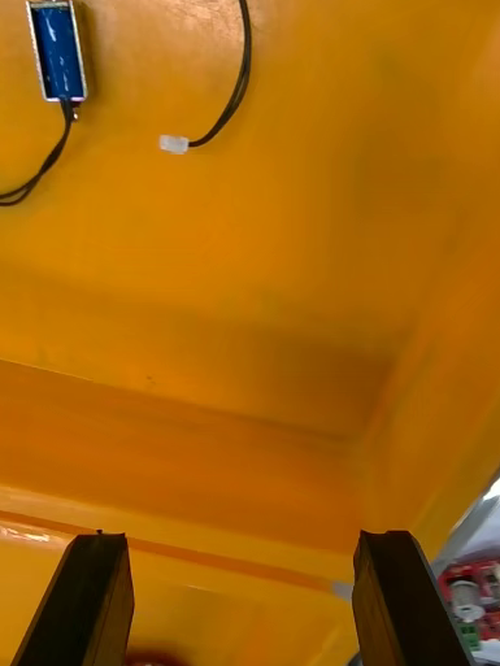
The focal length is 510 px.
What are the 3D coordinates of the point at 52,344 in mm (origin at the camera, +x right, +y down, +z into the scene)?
(-92, 5, 238)

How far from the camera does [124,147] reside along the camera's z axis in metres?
0.19

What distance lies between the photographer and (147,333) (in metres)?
0.23

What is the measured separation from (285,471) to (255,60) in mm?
173

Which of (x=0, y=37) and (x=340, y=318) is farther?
(x=340, y=318)

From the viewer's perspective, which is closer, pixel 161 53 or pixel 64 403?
pixel 161 53

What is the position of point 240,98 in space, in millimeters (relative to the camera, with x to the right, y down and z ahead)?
(-3, -83, 175)

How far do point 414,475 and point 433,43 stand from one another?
0.16 meters

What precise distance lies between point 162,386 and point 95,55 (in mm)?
145

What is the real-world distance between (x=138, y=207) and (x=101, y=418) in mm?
98

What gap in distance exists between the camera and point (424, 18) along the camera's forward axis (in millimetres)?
167

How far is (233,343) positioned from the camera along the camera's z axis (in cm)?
23.6

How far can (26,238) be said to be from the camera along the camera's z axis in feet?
0.69

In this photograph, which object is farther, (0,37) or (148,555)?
(148,555)

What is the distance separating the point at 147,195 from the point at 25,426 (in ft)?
0.37

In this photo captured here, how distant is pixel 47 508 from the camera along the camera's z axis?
198mm

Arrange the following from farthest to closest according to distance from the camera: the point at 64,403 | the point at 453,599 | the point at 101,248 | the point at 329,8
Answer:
the point at 453,599 > the point at 64,403 > the point at 101,248 > the point at 329,8

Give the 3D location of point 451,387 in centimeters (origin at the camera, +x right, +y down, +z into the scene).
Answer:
(7.6, 2.0, 19.3)

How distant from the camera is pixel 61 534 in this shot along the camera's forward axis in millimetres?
205

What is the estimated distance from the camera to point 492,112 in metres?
0.18

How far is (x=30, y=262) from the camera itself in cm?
21.7

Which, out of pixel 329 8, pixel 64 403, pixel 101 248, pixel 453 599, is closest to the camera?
pixel 329 8

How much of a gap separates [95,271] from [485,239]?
0.520 ft
